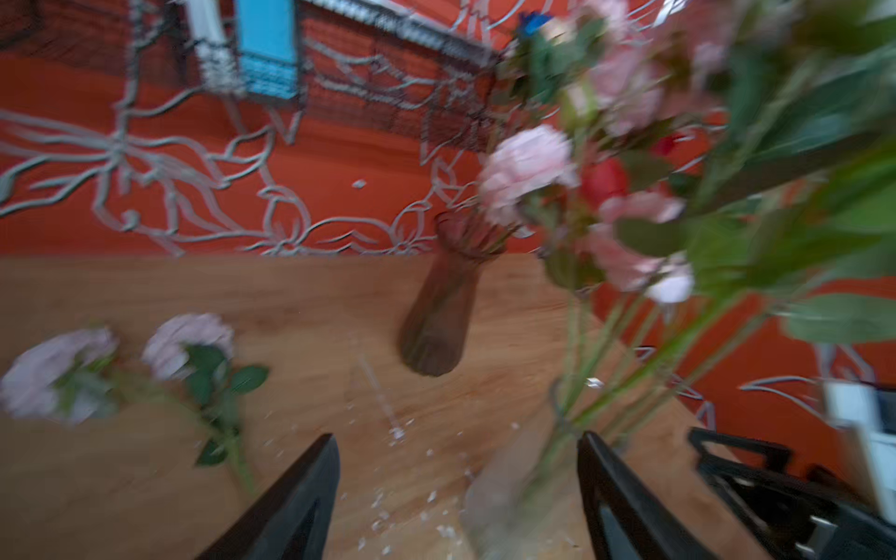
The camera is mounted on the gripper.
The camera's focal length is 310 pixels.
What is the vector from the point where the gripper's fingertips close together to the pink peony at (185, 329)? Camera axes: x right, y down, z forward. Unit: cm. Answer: (-30.4, 1.3, 25.8)
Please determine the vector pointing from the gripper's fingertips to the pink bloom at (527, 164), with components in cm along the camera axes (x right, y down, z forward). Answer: (5.1, -12.0, 12.6)
